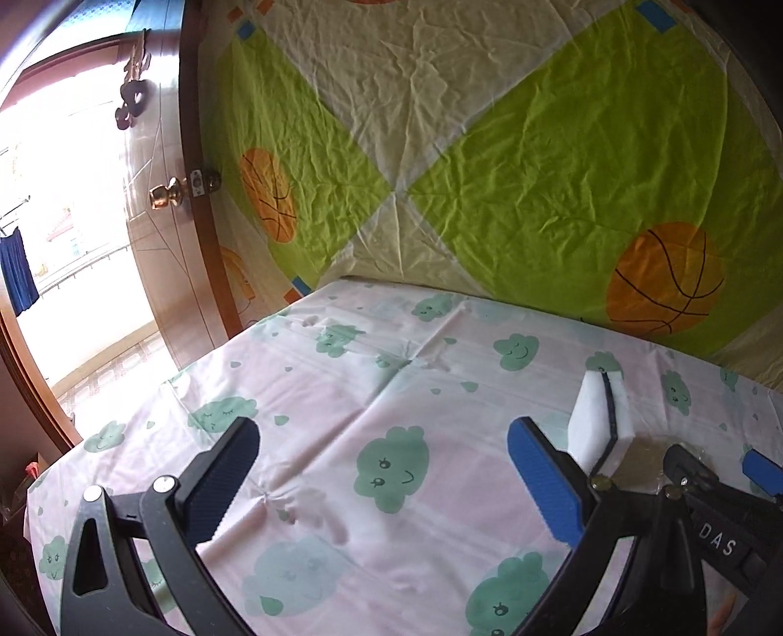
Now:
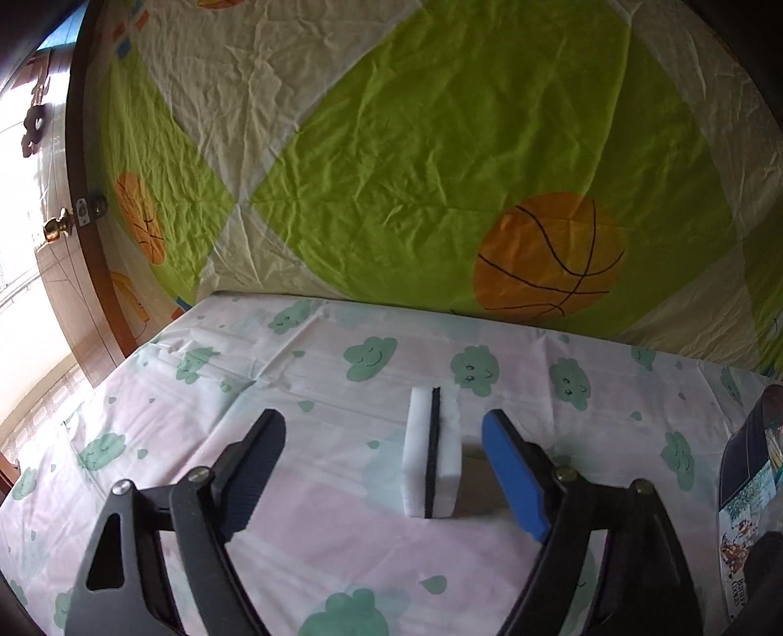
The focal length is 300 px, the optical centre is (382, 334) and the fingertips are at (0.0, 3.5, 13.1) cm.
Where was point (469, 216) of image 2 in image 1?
[612, 235]
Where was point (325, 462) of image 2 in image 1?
[493, 438]
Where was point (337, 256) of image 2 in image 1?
[491, 254]
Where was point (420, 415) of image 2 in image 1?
[599, 391]
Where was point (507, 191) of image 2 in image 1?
[642, 216]
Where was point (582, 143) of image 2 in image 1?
[698, 181]
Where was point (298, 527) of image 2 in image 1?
[471, 496]
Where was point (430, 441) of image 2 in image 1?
[609, 413]
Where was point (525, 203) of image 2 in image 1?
[655, 228]
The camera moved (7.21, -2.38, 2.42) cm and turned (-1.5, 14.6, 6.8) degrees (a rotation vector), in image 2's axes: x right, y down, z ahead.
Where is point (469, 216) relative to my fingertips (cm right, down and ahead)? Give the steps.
Match in image 1: (612, 235)
Lens distortion: too large to triangulate
Depth by eye: about 23.1 cm
Right of the camera: about 7.3 cm
Down from the camera: about -9.9 cm
From the fingertips = (right, down, depth) - fingertips = (7.3, -9.9, 23.1) - (0.0, 3.5, 13.1) = (7.3, -13.4, 10.0) cm
Between the fingers? no
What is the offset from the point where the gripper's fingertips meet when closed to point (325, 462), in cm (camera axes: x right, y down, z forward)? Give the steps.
Match in image 1: (493, 438)
Lens distortion: too large to triangulate
Depth by eye: about 18.2 cm
Right of the camera: about -3.8 cm
Down from the camera: about 8.4 cm
From the fingertips = (right, down, depth) - fingertips = (-3.8, 8.4, 18.2) - (0.0, 3.5, 13.1) = (-3.8, 4.9, 5.1) cm
Between the fingers? no
